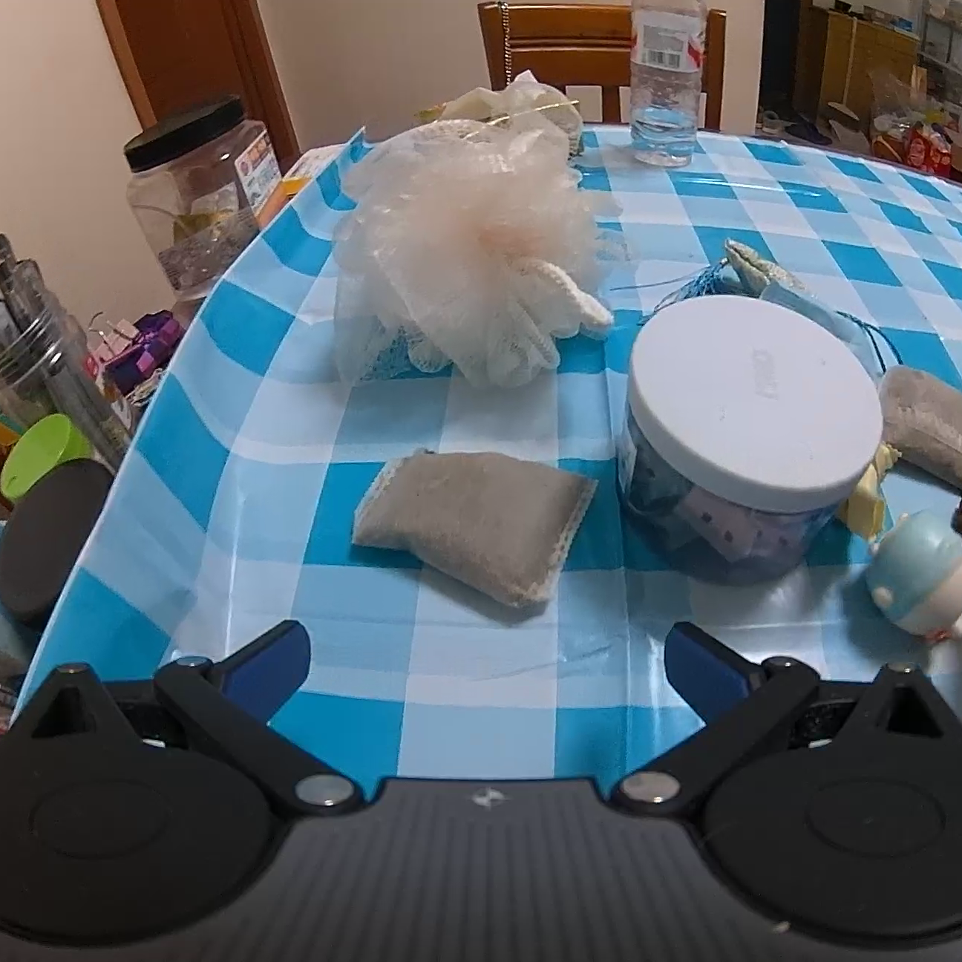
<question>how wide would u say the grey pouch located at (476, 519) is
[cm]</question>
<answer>approx. 5.4 centimetres</answer>
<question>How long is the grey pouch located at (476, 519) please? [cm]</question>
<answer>approx. 8.9 centimetres</answer>
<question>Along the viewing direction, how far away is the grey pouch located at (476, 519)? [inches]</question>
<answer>approx. 8.6 inches</answer>
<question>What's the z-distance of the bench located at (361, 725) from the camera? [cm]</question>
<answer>approx. 19.3 centimetres</answer>
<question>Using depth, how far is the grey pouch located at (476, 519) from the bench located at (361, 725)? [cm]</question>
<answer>approx. 9.2 centimetres</answer>
